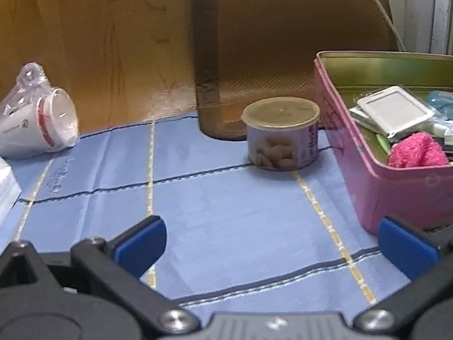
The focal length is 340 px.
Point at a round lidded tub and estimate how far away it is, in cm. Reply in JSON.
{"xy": [281, 133], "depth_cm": 35.2}
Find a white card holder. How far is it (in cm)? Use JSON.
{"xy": [398, 112], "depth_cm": 41.3}
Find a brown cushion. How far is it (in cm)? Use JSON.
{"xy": [291, 41], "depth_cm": 56.0}
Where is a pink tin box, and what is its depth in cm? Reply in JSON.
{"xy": [441, 191], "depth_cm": 25.9}
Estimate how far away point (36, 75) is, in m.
0.430
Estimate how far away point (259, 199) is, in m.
0.332
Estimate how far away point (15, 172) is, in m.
0.376
